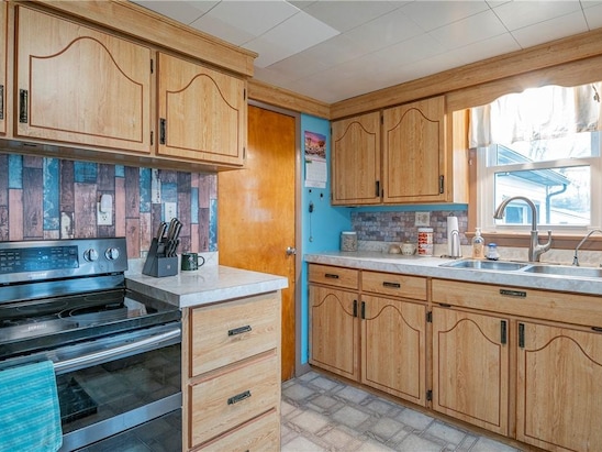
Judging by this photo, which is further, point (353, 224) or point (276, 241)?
point (353, 224)

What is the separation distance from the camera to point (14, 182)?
5.29 ft

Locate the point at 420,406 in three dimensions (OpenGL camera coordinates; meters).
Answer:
(0.77, -1.17, -2.43)

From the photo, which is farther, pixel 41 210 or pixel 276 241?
pixel 276 241

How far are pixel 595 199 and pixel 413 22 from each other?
1551 mm

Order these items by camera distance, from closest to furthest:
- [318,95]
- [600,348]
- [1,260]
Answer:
[1,260], [600,348], [318,95]

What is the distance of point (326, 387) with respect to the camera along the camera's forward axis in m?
2.78

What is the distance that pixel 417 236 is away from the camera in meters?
3.00

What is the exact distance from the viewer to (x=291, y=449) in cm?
202

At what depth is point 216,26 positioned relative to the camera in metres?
1.85

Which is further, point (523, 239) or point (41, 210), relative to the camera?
point (523, 239)

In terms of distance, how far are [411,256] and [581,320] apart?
116 centimetres

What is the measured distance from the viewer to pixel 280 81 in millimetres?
2675

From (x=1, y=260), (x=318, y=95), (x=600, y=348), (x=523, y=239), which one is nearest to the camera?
(x=1, y=260)

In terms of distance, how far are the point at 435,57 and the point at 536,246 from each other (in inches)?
52.5

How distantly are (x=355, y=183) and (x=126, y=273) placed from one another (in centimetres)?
189

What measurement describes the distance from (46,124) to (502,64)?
244 cm

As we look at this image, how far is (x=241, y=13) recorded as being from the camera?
174 centimetres

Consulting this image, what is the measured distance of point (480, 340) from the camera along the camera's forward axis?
214 centimetres

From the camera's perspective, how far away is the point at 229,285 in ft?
5.52

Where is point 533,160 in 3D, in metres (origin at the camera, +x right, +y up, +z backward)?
(1.57, 0.44, -2.56)

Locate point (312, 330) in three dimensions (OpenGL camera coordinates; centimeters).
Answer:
(9, -85, -305)

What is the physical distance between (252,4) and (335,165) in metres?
1.72
